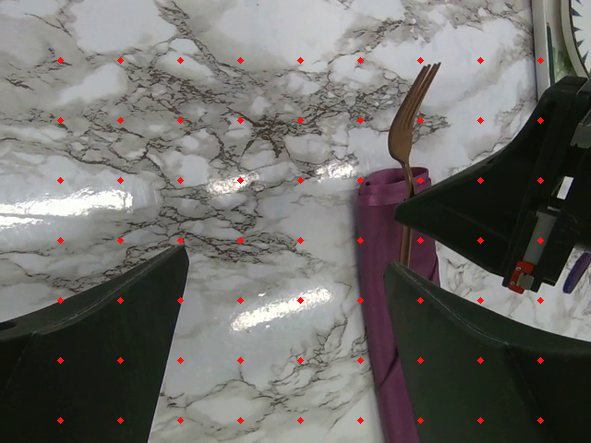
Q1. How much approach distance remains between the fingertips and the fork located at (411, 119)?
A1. Something like 11.6 centimeters.

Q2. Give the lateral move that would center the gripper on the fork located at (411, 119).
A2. I'd say 7.8 centimeters right.

